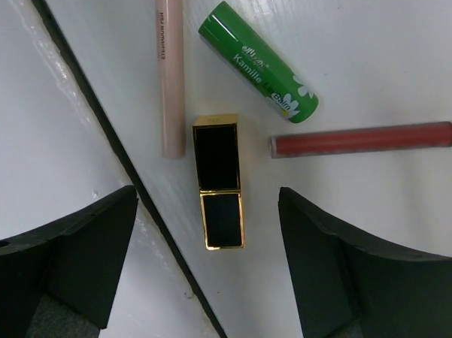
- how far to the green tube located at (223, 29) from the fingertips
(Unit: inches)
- Around 3.1in.
